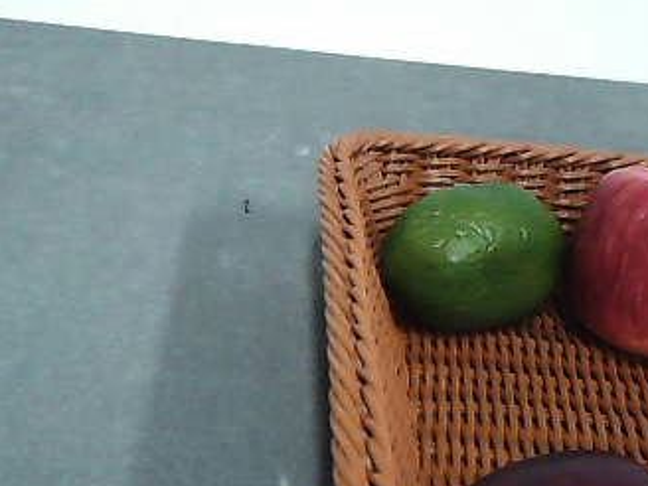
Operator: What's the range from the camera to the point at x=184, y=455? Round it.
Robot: about 30 centimetres
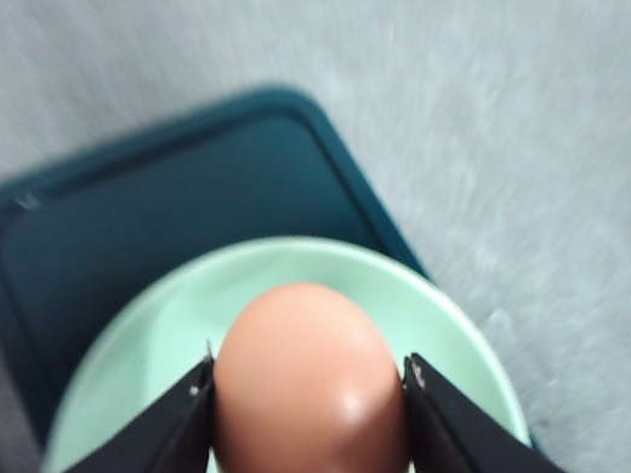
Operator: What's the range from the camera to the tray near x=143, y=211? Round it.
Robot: about 24 centimetres
